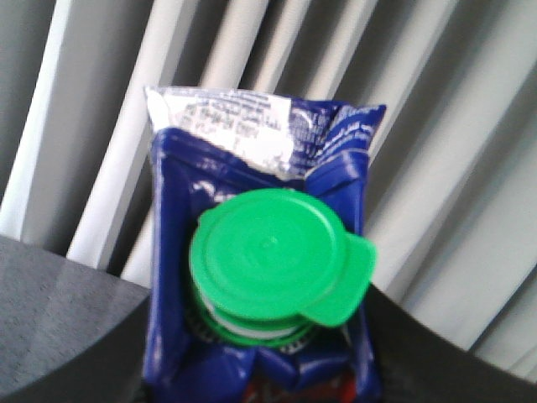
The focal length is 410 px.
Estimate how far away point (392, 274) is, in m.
0.61
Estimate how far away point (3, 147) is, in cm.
57.9
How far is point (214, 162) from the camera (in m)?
0.09
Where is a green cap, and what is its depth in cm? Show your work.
Pixel: (277, 264)
Endpoints: (192, 274), (373, 246)
Span in the image = sqrt((373 - 192)**2 + (274 - 246)**2) = 183 px
Real span ~ 3.3 cm
Distance from the camera = focal length * real span / span in the image = 410 * 3.3 / 183 = 7.4 cm
